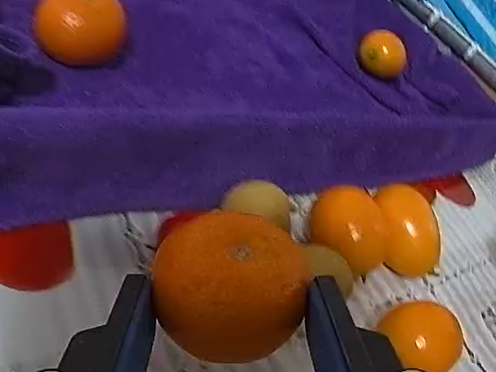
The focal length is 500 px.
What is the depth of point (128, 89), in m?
0.216
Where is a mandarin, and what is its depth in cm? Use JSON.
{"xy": [81, 23], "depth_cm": 19.7}
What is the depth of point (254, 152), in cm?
18.2
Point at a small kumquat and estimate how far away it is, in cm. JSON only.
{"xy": [383, 53], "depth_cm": 32.0}
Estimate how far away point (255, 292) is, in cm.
11.0
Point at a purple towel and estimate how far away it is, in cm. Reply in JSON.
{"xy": [189, 88], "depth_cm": 23.6}
